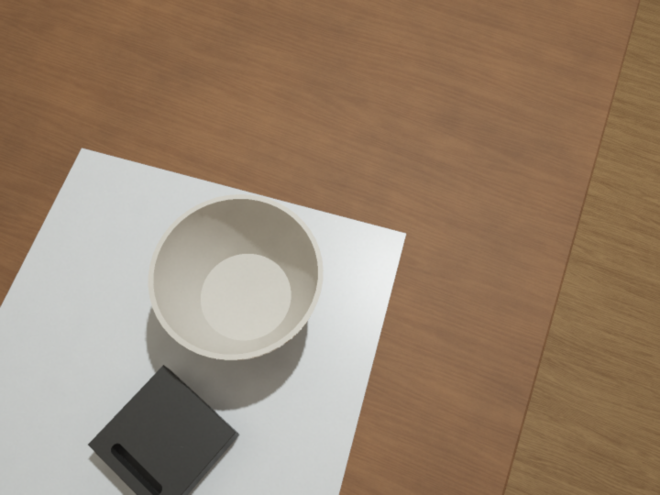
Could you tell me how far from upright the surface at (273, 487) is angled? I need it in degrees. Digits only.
90

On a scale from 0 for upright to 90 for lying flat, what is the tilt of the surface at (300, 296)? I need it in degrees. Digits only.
27

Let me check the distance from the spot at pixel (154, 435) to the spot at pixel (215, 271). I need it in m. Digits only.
0.117

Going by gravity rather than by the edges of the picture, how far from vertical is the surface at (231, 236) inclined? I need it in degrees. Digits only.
26

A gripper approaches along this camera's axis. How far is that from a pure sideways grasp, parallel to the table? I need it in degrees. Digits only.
68

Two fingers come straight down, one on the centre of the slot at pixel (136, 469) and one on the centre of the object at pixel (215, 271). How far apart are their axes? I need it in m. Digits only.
0.129

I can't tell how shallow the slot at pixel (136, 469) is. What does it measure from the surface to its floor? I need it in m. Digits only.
0.014

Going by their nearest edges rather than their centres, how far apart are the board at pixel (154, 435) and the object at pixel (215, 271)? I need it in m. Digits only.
0.027

